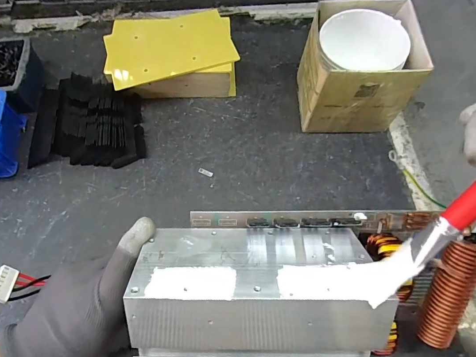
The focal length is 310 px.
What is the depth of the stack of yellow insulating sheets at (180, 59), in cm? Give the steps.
Edges: (105, 59), (240, 57)
Physical span ~ 18.6 cm
Span in the image = sqrt((240 - 105)**2 + (59 - 57)**2) = 135 px
Distance from the camera = focal length * physical span / span in the image = 310 * 18.6 / 135 = 42.7 cm
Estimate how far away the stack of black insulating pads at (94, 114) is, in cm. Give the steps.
Edges: (29, 151), (146, 151)
Physical span ~ 15.4 cm
Span in the image = 146 - 29 = 117 px
Distance from the camera = focal length * physical span / span in the image = 310 * 15.4 / 117 = 40.8 cm
